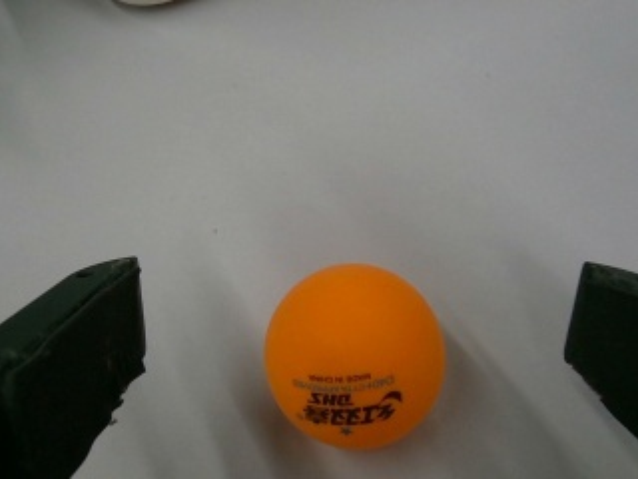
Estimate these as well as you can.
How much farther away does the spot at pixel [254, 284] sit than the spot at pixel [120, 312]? 0.063 meters
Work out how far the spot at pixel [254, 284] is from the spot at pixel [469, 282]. 0.063 meters
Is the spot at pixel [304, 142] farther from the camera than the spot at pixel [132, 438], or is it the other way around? the spot at pixel [304, 142]
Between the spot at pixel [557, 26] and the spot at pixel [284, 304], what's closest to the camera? the spot at pixel [284, 304]
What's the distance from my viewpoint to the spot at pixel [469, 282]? 0.127 meters
